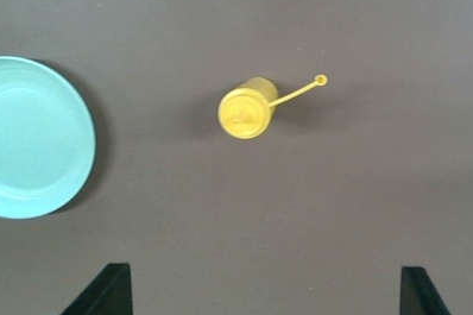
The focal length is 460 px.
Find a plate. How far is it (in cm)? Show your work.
Location: (10, 125)
Opposite edges: (10, 56), (10, 218)
Size in pixels = 218 − 56 = 162 px
Real size ≈ 19.8 cm
Depth = focal length × real size ÷ size in pixels = 460 × 19.8 ÷ 162 = 56.2 cm
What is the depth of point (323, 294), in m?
0.60
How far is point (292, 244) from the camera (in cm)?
59.1
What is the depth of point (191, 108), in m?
0.57
